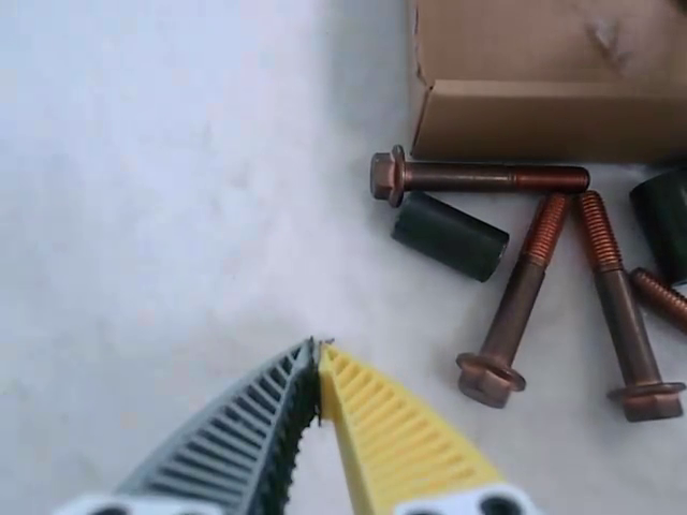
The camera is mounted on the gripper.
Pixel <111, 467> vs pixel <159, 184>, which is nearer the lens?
pixel <111, 467>
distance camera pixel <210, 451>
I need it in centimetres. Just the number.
8.9
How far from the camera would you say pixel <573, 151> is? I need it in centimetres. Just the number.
17.1
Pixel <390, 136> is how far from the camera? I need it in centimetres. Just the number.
18.4
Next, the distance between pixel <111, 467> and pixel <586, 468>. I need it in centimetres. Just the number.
14.3
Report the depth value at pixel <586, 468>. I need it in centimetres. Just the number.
14.7
